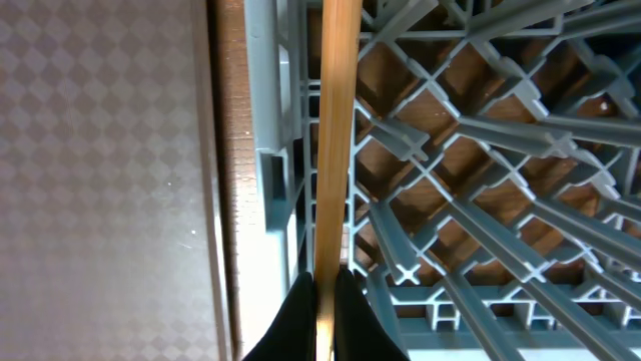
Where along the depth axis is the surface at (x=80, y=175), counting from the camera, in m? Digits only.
0.220

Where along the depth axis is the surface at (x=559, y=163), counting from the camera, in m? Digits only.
0.215

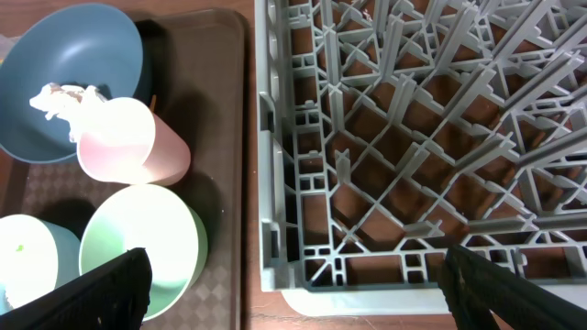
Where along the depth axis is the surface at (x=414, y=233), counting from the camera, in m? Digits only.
0.257

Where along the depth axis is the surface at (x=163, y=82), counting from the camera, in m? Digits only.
0.366

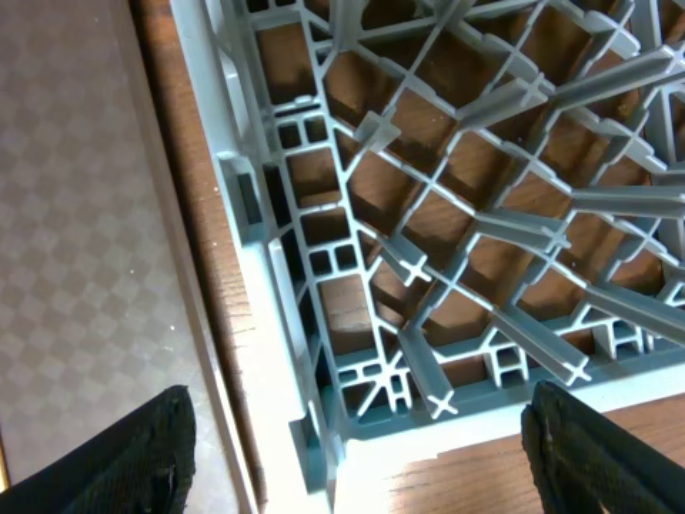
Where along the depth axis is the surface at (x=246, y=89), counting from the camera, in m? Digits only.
0.187

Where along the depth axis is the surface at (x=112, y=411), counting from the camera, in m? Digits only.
0.267

